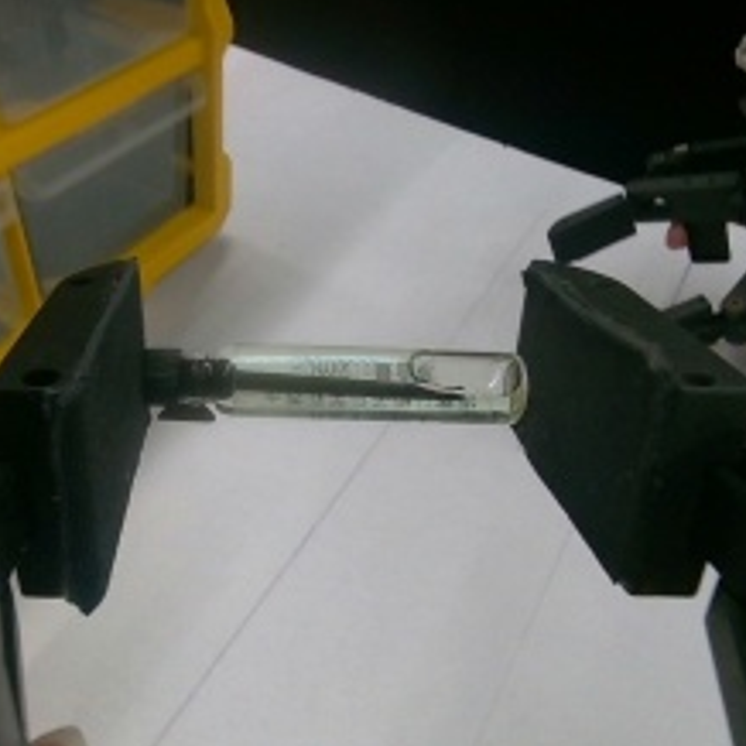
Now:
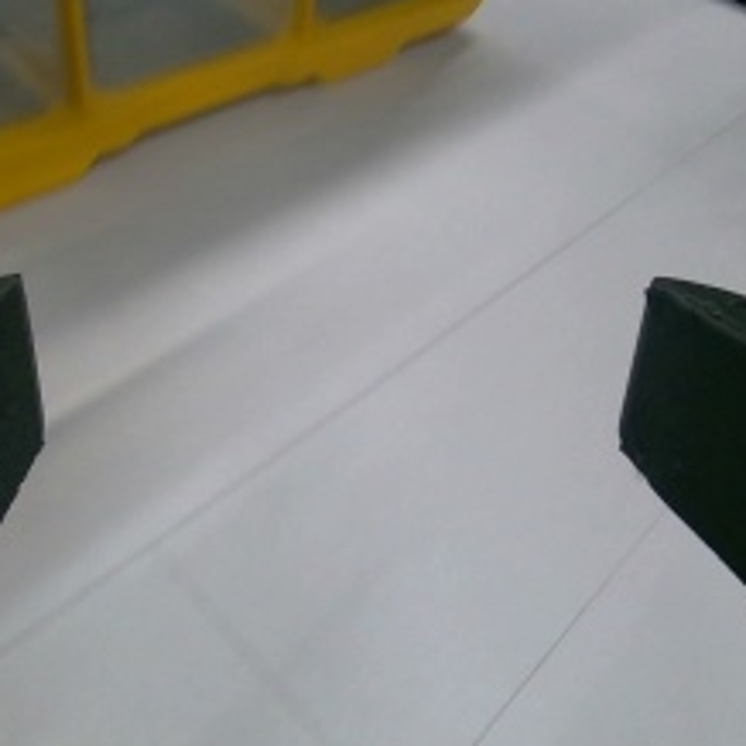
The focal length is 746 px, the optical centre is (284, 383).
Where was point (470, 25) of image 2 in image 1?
[223, 233]
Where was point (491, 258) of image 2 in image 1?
[255, 546]
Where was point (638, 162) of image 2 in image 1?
hidden
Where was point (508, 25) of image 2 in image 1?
[265, 217]
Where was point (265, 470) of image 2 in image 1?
out of view
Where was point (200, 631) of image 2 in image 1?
out of view
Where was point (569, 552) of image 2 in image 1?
out of view
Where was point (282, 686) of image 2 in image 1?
out of view
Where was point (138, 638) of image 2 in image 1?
out of view
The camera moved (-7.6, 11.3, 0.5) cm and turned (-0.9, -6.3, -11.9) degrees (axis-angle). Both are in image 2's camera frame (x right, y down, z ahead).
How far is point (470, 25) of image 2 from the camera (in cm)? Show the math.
Match in image 1: (223, 233)
Lens distortion: small
Corrected for the turn = (223, 233) rotated by (0.9, 6.3, 11.9) degrees = (338, 220)
Parallax in y = 220 - 25 = 195 px
Pixels from centre = 220 - 383 = -163 px
Depth = (focal length * move down - pixels from centre * move ahead) / parallax = (746 * 11.3 - (-163) * 0.5) / 195 = (8429.8 - (-81.5)) / 195 = 8511.3 / 195 = 43.6 cm
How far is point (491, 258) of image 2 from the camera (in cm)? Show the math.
Match in image 1: (255, 546)
Lens distortion: small
Corrected for the turn = (255, 546) rotated by (0.9, 6.3, 11.9) degrees = (305, 533)
Parallax in y = 533 - 258 = 275 px
Pixels from centre = 533 - 383 = 150 px
Depth = (focal length * move down - pixels from centre * move ahead) / parallax = (746 * 11.3 - 150 * 0.5) / 275 = (8429.8 - 75) / 275 = 8354.8 / 275 = 30.4 cm
